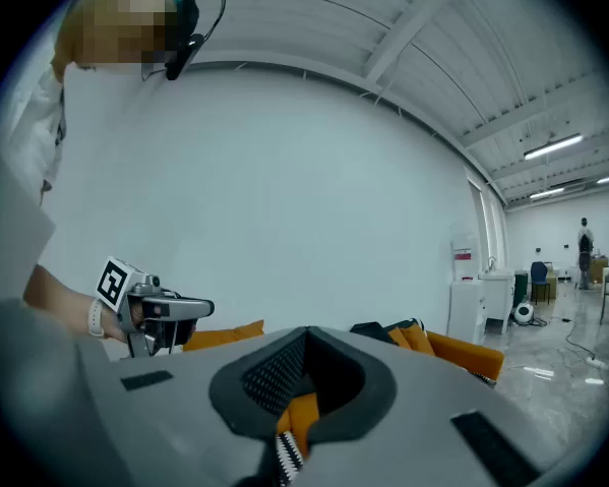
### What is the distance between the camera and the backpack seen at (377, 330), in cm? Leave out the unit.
71.8

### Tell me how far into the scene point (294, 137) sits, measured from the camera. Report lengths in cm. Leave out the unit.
88.7

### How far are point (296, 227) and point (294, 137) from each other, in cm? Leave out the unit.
60.3

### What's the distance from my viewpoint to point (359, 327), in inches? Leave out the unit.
31.5

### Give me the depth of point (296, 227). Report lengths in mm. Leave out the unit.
817

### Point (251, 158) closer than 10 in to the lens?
No.

